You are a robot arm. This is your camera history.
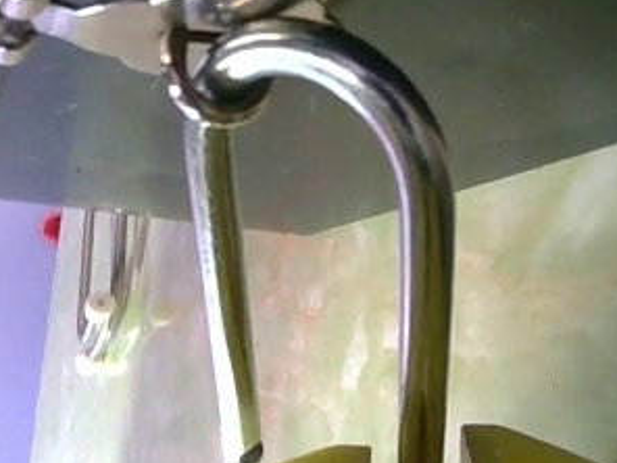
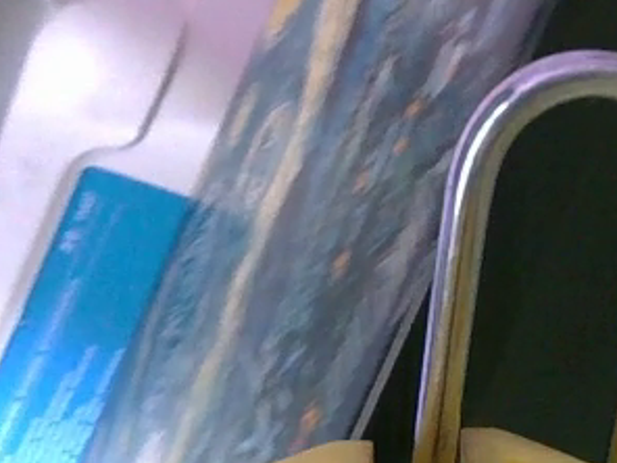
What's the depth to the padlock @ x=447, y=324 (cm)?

Around 7.6 cm.

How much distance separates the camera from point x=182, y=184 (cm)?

Around 31.4 cm.

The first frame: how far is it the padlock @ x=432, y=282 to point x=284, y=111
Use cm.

Around 3.9 cm.

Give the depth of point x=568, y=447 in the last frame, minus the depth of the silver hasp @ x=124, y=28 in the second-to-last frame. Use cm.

3.7 cm.

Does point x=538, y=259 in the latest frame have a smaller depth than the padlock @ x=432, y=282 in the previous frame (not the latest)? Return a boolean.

False

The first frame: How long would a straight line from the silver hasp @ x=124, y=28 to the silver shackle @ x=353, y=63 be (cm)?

Around 2.8 cm.

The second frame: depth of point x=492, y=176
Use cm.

Around 7.1 cm.

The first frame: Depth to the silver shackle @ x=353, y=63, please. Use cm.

Around 6.1 cm.

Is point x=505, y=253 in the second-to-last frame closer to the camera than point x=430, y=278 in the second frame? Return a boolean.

False

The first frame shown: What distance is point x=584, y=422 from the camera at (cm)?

Around 10.1 cm.

